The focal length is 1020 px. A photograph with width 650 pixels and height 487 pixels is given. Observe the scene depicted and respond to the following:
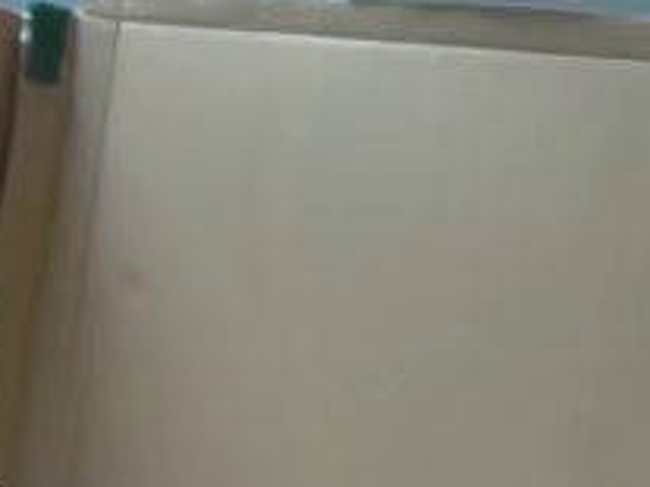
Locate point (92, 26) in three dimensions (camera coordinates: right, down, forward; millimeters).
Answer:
(-187, -181, 901)

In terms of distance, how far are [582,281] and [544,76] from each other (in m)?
0.16

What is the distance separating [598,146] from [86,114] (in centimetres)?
42.4

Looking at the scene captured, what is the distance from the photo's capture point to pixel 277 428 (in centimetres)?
83.2

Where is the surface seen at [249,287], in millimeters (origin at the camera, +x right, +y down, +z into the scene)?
(-55, 34, 843)

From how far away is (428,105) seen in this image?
30.90 inches

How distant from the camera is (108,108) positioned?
0.90 m

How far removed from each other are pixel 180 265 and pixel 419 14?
0.915 feet

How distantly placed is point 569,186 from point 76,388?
436 mm

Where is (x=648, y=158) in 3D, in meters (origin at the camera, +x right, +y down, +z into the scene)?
(0.235, -0.061, 0.715)

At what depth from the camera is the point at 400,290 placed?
792 mm

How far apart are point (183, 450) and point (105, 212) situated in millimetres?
205

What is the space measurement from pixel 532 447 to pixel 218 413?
0.26 meters

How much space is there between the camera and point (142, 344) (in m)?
0.88

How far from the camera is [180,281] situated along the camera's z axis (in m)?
0.87

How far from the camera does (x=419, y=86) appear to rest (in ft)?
2.59

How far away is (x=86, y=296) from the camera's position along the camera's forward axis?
0.90 meters

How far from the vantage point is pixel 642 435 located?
71.4cm

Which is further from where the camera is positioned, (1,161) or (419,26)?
(1,161)
